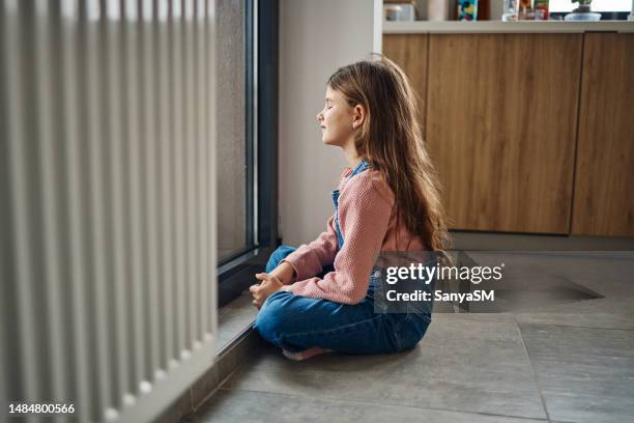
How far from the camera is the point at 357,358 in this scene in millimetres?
1276

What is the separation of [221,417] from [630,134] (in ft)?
6.30

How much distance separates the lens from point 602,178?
2361 mm

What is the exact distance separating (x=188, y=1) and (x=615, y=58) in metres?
1.91

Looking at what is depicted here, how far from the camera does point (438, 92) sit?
7.93 ft

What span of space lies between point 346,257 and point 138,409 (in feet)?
1.74

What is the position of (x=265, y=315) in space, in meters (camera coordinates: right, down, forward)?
(-0.10, 0.20, 1.27)

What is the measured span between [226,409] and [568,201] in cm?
175

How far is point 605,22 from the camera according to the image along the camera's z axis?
2273 mm

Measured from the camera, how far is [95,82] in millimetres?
660

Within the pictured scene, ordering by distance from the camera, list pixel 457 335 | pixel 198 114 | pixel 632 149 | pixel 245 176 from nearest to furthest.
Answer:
pixel 198 114, pixel 457 335, pixel 245 176, pixel 632 149

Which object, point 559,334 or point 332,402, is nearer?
point 332,402

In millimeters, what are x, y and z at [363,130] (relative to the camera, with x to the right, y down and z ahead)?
(91, -160, 1280)

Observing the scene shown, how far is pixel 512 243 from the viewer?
246cm

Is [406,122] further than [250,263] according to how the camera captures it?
No

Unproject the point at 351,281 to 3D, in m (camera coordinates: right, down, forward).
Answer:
(0.06, 0.13, 1.20)

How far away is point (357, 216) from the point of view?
119cm

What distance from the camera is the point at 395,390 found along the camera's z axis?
112cm

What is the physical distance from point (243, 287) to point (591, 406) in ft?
2.86

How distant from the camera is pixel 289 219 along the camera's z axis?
73.2 inches

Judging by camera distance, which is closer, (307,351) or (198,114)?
(198,114)

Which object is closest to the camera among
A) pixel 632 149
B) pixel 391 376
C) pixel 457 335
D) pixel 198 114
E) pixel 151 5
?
pixel 151 5

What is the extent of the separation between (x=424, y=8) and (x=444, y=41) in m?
0.63
